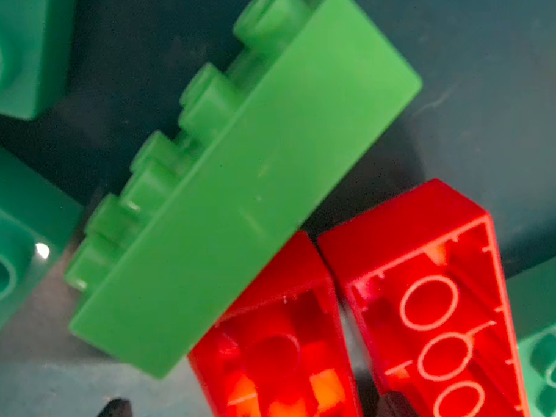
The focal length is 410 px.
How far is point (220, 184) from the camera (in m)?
0.07
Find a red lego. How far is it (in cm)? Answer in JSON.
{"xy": [279, 379], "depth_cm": 8.6}
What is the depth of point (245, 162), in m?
0.07
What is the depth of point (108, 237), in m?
0.07
